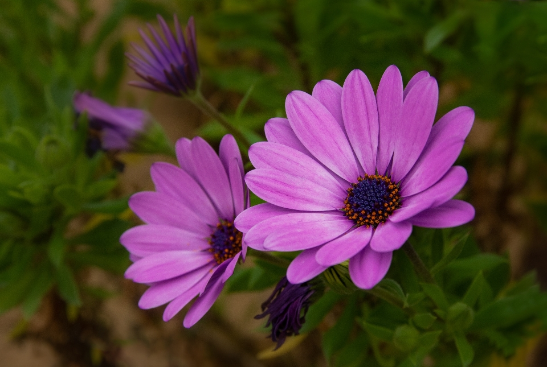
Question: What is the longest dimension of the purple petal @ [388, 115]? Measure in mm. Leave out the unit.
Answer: 26

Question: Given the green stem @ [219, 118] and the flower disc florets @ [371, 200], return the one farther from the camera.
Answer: green stem

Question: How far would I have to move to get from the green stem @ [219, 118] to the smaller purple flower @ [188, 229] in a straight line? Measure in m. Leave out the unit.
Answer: 0.034

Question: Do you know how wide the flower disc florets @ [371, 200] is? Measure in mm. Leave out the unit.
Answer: 15

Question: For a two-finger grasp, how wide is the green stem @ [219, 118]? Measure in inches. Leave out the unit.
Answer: 0.1

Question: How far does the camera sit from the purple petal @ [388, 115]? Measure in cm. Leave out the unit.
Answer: 18.5

